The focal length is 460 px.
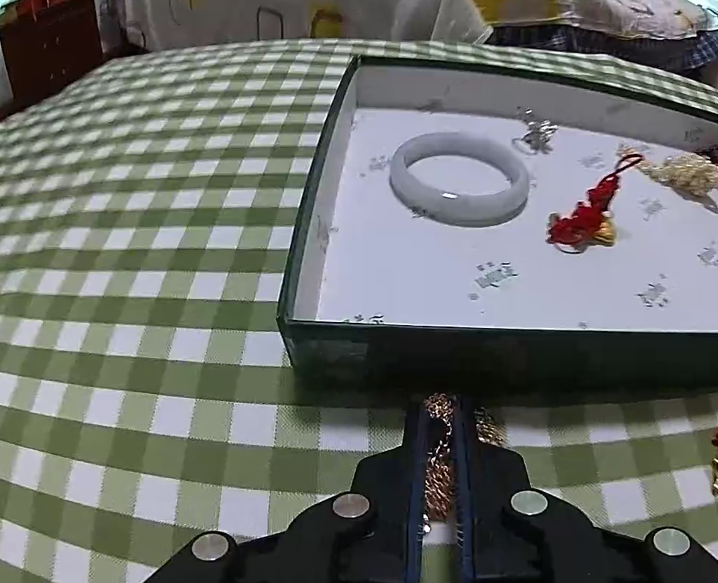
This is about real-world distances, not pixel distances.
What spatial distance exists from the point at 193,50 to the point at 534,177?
17.20 inches

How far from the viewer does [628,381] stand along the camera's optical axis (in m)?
0.133

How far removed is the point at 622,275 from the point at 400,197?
4.27 inches

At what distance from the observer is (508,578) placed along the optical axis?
6.0cm

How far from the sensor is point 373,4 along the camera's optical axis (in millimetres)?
534

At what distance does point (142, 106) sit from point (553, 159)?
300mm

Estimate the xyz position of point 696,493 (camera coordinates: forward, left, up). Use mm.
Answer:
(111, -110, -69)

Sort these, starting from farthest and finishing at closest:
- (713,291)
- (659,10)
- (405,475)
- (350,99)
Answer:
(659,10) > (350,99) > (713,291) > (405,475)

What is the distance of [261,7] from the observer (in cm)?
72.7

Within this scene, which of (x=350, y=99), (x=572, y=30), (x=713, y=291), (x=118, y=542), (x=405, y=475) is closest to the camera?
(x=405, y=475)

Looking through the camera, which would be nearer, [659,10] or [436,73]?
[436,73]

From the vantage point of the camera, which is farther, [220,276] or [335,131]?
[335,131]

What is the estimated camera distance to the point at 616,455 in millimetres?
125

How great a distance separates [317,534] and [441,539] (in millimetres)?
59

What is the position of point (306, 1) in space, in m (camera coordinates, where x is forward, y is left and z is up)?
(0.631, 0.105, 0.465)

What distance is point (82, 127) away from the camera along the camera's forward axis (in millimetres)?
296

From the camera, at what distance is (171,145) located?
0.260 m

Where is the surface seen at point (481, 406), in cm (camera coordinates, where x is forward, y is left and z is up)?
(14.0, -3.9, -3.7)

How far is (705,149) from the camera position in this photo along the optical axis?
0.256 m

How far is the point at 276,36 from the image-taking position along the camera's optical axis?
0.730 metres

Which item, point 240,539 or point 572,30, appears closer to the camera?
point 240,539

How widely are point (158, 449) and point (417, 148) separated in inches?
7.35

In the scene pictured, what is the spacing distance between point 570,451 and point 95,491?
0.507ft
